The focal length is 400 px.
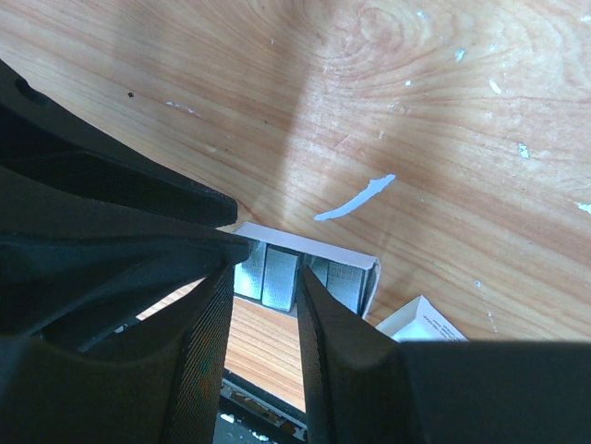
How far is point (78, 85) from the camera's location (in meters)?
0.169

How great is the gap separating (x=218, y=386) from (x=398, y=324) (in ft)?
0.222

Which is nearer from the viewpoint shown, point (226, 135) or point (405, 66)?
point (405, 66)

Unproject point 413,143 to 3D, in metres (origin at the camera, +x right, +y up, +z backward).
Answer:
(0.039, 0.026, -0.132)

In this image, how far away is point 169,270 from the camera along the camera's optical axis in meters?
0.132

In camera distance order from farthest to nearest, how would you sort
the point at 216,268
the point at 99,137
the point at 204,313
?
the point at 216,268 → the point at 99,137 → the point at 204,313

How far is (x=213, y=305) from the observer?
0.106 m

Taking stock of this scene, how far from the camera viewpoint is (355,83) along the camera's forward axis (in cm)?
13.1

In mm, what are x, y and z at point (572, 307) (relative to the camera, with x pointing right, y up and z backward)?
(91, -28, -134)

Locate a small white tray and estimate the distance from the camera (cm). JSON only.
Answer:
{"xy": [307, 243], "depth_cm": 15.3}

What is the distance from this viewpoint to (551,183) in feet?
0.403

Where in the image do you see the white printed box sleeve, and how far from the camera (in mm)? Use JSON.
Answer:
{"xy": [423, 325], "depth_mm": 138}

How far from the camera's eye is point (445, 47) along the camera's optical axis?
0.119 m

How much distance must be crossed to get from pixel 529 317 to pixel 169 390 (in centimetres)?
12.6

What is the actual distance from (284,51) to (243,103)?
0.079 feet

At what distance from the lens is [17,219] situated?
7.8cm

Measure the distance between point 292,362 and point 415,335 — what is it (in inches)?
2.62

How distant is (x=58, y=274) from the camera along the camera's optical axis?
0.108 meters

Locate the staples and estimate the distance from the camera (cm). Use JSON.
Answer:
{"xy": [280, 277], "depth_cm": 15.3}
